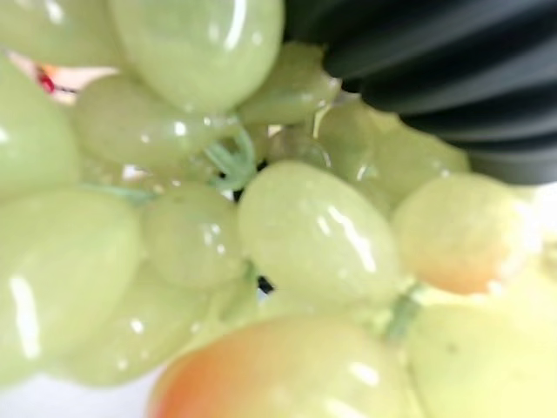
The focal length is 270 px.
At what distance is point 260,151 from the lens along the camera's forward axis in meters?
0.100

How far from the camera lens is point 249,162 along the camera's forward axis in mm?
92

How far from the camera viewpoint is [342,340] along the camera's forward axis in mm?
68

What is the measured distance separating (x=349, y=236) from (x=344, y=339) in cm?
2.6

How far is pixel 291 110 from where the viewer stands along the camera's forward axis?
3.10 inches

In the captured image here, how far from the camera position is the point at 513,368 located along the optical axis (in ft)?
0.253

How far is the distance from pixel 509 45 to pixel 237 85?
5.3 cm

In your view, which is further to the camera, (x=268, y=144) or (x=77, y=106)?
(x=268, y=144)

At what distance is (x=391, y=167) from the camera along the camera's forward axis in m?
0.089

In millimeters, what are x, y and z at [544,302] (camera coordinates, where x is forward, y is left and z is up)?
(81, -77, -23)

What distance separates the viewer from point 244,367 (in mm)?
63

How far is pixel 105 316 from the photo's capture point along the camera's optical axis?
0.073 meters

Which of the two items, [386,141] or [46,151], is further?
[386,141]

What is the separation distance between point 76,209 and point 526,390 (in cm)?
13.0

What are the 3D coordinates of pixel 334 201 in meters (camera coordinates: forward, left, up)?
(0.066, -0.012, 0.006)

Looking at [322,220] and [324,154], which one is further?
[324,154]

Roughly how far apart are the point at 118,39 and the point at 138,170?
0.033 m
